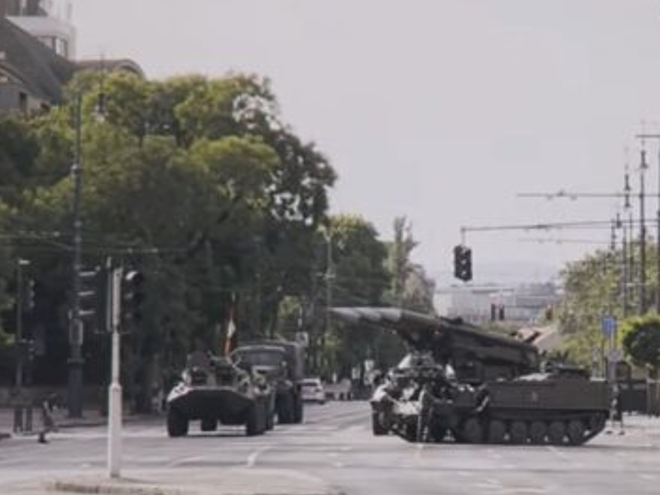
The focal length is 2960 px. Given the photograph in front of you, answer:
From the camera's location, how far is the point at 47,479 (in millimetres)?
40987

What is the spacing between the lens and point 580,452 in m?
61.8

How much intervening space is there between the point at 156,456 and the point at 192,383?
16.5 m

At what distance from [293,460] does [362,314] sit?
2271cm

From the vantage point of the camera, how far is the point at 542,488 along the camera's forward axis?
41.3 meters

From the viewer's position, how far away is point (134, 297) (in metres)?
39.8

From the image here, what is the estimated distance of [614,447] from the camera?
68046 mm

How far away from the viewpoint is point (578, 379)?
68089 mm

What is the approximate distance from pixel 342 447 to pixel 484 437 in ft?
25.4

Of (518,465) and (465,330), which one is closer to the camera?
(518,465)

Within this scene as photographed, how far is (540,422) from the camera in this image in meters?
68.5

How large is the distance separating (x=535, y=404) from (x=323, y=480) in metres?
27.0

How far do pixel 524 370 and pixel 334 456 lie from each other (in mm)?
17985

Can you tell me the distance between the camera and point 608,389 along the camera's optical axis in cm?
6898

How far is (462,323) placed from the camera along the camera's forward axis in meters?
72.1

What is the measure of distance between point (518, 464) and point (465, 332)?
19.0 metres

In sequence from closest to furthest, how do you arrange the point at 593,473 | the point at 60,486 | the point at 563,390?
the point at 60,486
the point at 593,473
the point at 563,390

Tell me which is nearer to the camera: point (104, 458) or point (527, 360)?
point (104, 458)

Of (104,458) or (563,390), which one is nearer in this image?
(104,458)

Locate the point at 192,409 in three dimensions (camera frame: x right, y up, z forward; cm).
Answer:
(-328, -387, 7038)

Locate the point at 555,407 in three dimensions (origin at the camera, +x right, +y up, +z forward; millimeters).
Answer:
(5188, -3682, 68015)

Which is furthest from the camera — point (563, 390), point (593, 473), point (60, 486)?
point (563, 390)

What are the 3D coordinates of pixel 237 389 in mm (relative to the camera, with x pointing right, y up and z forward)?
(-2224, -3392, 70783)
